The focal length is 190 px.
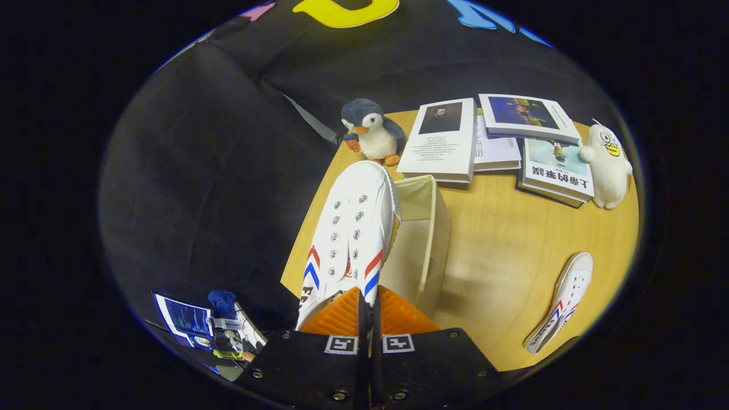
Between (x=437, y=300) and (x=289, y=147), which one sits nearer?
(x=437, y=300)

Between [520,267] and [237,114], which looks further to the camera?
[237,114]

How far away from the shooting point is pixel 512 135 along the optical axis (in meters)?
0.285

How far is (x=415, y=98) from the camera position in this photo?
575 mm

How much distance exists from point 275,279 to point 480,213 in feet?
3.570

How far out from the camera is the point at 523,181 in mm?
271

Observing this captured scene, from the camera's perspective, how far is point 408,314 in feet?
0.318

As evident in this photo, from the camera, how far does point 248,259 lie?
81.0cm

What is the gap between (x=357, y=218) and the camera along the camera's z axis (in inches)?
5.93

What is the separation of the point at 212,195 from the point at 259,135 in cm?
41.9

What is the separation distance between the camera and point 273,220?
3.035 feet

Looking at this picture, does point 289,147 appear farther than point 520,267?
Yes

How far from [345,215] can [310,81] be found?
87.2 cm

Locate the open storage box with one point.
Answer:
[424,239]

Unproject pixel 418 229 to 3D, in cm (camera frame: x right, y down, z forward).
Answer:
(10.7, 4.3, 41.1)

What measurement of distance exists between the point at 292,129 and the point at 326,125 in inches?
8.01

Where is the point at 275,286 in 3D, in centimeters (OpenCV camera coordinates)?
(-57.3, 50.7, 93.5)

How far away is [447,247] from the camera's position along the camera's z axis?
13.53 inches
